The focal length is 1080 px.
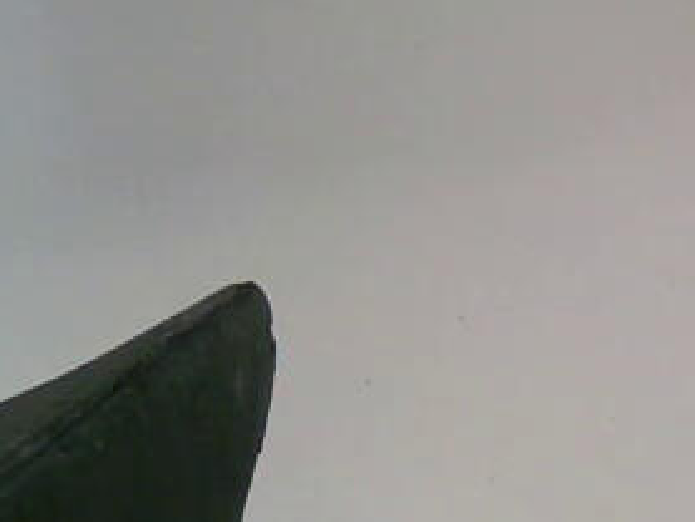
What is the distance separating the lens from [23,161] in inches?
13.18

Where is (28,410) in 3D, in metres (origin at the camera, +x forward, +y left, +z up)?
(0.109, 0.028, -0.013)

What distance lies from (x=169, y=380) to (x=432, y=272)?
24.5 centimetres

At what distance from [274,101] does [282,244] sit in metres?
0.047

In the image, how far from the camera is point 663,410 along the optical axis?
376mm

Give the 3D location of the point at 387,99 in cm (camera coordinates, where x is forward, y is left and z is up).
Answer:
(36.8, -1.4, 5.5)

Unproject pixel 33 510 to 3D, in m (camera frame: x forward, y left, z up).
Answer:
(0.096, 0.024, -0.020)

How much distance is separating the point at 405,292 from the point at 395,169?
4.1 cm

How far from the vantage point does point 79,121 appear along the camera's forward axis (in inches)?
13.41

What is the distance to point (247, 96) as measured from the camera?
1.167 feet

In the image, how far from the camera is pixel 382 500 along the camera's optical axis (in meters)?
0.345

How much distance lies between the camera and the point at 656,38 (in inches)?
15.86

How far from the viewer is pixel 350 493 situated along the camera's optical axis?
0.343 meters

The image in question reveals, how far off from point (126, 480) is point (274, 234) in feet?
0.785

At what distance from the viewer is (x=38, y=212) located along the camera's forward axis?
334mm

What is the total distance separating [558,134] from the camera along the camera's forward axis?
1.260 ft

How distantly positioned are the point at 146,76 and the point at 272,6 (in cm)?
4.7

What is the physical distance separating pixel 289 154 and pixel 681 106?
154mm
